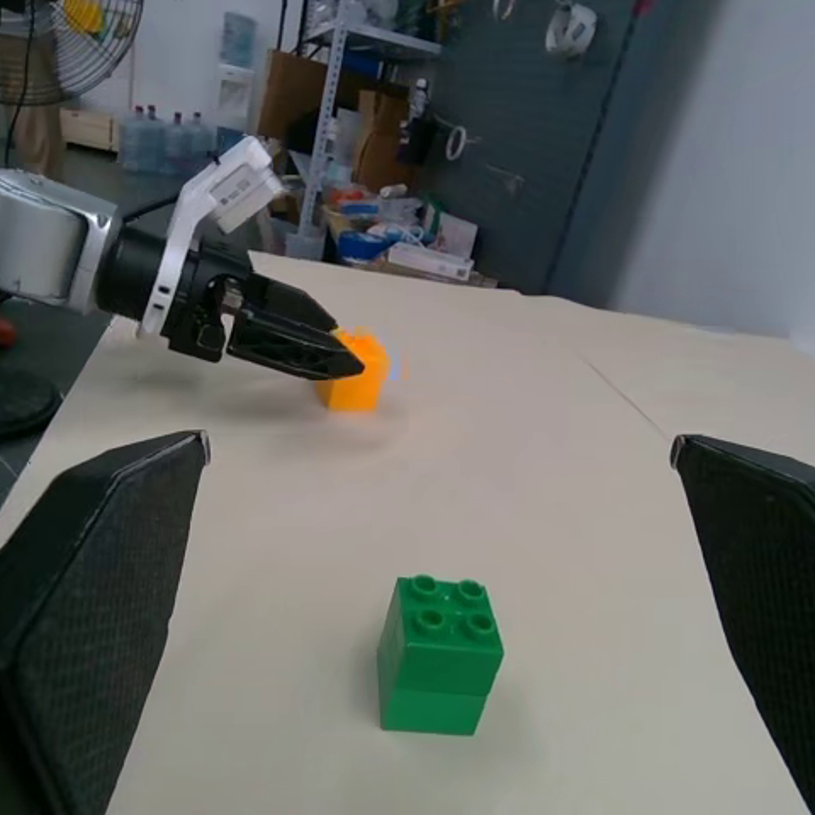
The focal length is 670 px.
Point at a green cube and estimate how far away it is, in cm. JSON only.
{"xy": [442, 654], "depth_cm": 20.1}
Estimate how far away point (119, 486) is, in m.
0.072
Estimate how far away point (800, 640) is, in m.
0.070
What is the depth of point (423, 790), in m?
0.204
